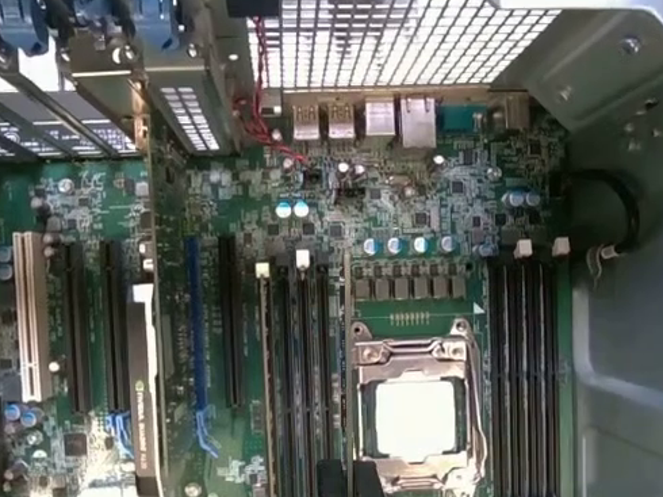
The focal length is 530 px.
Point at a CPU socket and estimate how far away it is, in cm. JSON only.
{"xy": [420, 385], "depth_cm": 28.5}
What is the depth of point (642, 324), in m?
0.24
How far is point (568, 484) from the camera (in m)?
0.29
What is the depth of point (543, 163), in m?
0.29
